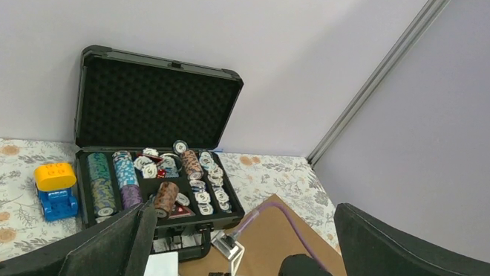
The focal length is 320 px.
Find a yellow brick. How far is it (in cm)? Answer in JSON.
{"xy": [56, 178], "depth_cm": 56.7}
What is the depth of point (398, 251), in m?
0.088
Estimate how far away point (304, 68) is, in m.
0.818
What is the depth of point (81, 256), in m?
0.084
